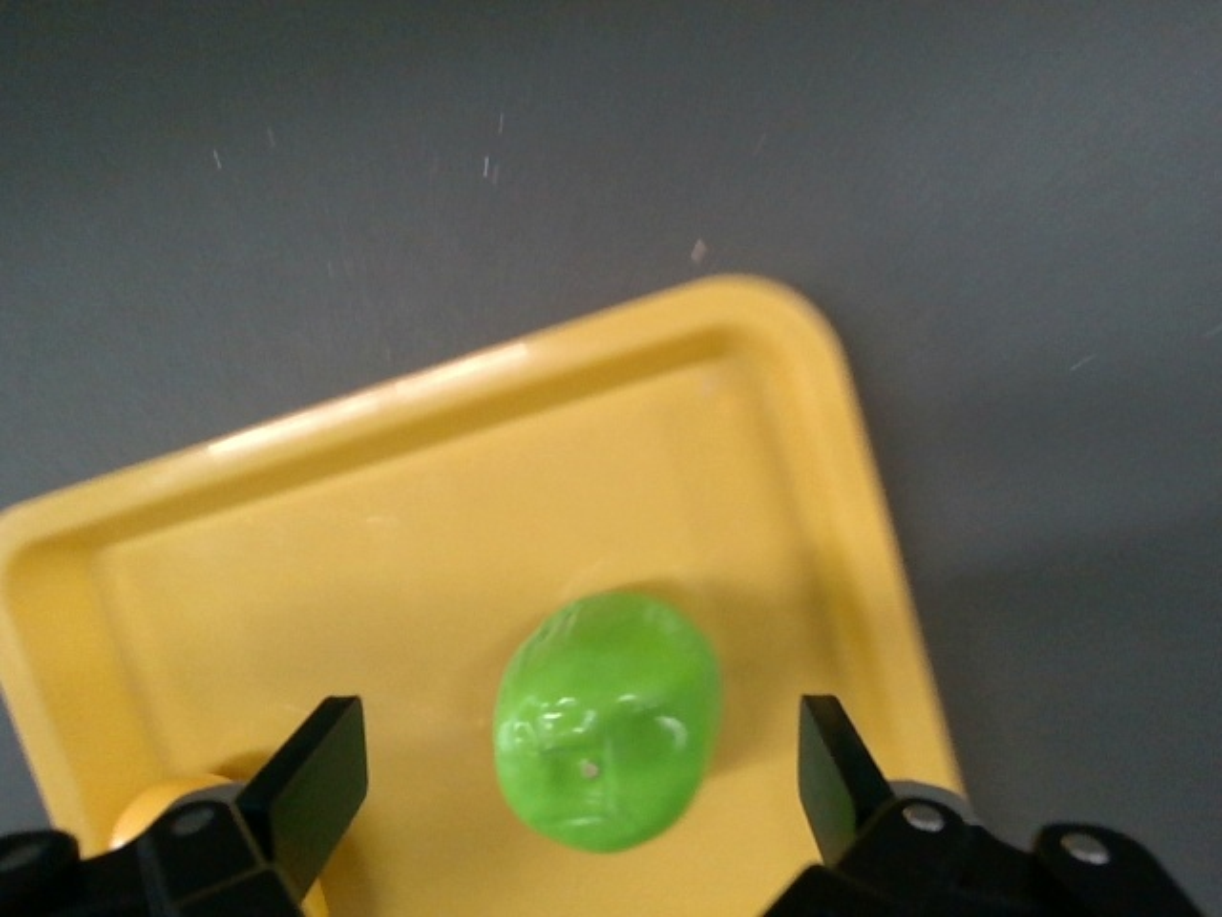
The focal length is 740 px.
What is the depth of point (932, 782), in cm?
23.7
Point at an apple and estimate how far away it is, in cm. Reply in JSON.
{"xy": [608, 715], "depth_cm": 20.1}
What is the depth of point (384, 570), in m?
0.277
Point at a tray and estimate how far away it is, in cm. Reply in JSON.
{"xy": [476, 478], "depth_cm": 26.9}
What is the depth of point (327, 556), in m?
0.279
